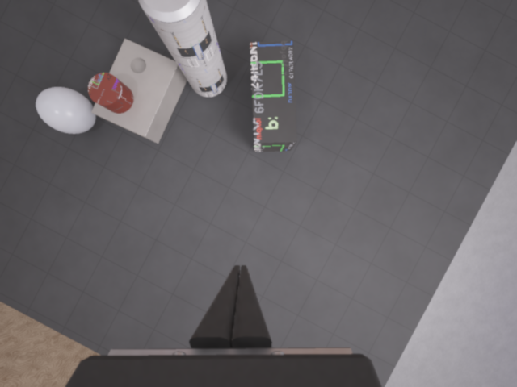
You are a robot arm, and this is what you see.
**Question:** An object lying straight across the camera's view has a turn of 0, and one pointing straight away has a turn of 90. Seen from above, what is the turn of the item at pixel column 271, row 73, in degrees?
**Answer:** 88 deg

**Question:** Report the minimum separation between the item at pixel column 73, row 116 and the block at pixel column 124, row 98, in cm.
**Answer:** 0.7 cm

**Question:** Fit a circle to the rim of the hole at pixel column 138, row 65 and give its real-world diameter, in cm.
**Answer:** 2.0 cm

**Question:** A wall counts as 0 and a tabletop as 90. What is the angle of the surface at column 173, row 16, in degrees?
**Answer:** 46 deg

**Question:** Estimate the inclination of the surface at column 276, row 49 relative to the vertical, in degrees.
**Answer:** 90 deg

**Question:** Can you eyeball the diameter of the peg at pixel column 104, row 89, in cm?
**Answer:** 3.9 cm

